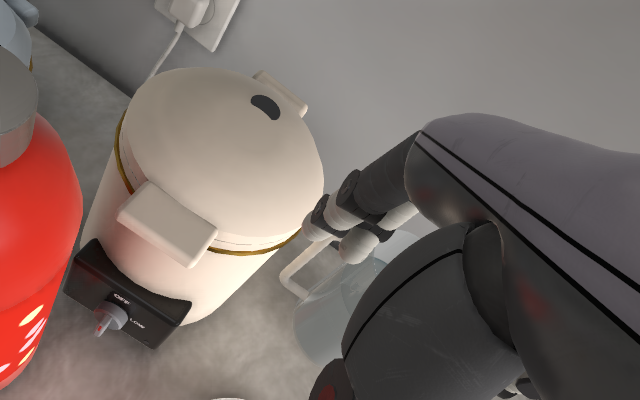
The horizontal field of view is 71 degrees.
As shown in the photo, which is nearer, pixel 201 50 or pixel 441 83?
pixel 441 83

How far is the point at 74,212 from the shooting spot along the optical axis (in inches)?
9.67

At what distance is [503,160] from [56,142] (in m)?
0.230

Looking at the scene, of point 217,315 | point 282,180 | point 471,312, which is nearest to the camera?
point 471,312

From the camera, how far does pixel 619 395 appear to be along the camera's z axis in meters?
0.049

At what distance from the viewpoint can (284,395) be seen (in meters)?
0.504

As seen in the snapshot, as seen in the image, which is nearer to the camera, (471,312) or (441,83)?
(471,312)

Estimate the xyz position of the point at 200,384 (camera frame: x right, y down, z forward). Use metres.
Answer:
(-0.122, 0.189, 0.462)

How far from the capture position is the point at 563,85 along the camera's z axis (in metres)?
0.441

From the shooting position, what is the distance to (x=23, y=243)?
21.1 centimetres

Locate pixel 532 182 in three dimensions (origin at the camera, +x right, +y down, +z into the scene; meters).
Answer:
(0.034, -0.003, 0.071)

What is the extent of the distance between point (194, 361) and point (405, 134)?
343 mm

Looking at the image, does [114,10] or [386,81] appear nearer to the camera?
[386,81]

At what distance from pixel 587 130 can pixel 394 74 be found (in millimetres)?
205

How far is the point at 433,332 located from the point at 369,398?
0.066ft

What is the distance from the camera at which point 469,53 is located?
45.1cm

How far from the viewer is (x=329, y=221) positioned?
0.590 feet

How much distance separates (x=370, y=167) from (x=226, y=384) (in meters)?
0.400

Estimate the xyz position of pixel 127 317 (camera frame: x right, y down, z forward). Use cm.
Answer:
(-17.1, 10.4, 40.0)

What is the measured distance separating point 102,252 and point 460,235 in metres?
0.376

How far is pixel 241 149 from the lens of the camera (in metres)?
0.336

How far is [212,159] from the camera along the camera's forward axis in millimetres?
319

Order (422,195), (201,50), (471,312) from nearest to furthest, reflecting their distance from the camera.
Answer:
(471,312)
(422,195)
(201,50)
